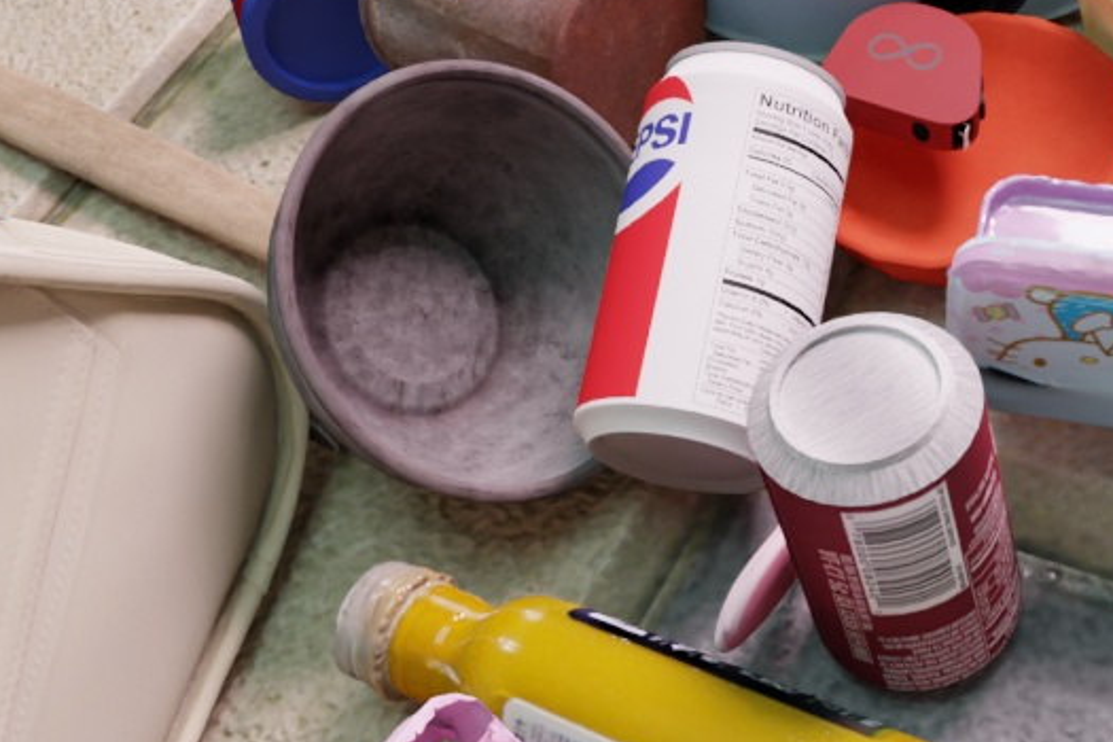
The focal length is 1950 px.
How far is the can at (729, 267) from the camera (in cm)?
62.3
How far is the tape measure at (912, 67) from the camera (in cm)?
67.7
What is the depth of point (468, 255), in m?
0.615
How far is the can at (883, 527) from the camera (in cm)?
54.8
